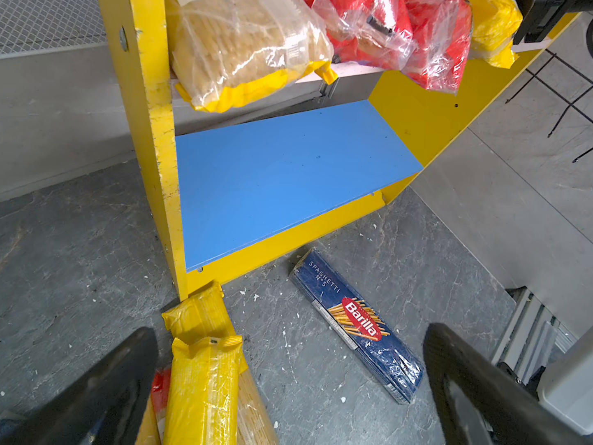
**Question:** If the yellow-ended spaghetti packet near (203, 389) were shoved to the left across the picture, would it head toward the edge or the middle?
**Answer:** the edge

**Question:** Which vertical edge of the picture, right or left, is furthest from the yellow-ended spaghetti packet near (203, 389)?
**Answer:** right

